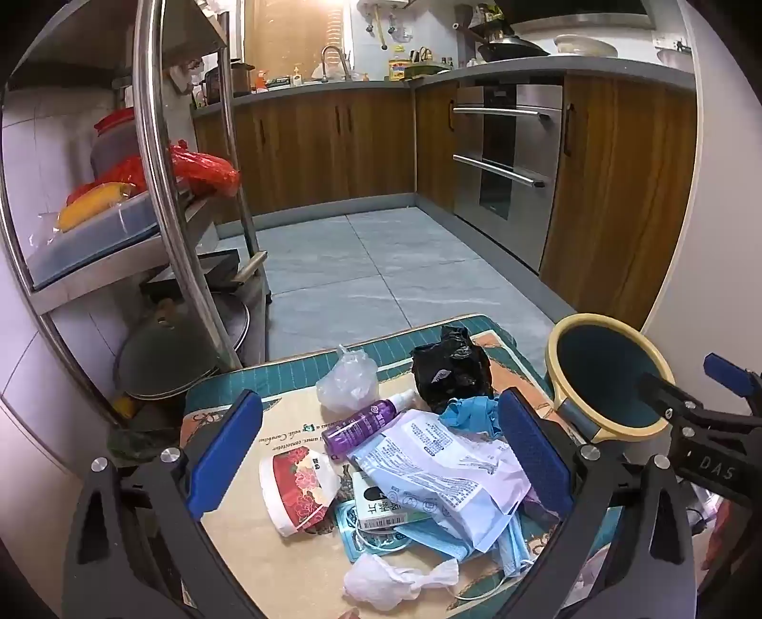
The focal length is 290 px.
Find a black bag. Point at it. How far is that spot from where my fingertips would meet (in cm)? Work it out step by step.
Where the fingertips would meet: at (377, 389), depth ≈ 13.1 cm
Black bag: at (448, 368), depth ≈ 31.8 cm
Ahead = object depth − fingertip depth = 31.8 − 13.1 = 18.7 cm
Right of the fingertips ≈ 8.0 cm
Down from the fingertips ≈ 2.8 cm
Straight-line distance = √(ahead² + right² + down²) = √(18.7² + 8.0² + 2.8²) = 20.5 cm
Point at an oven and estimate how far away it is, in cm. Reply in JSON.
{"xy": [506, 125], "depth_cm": 74.9}
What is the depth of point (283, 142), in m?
1.286
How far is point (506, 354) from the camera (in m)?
0.406
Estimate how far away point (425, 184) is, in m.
1.496
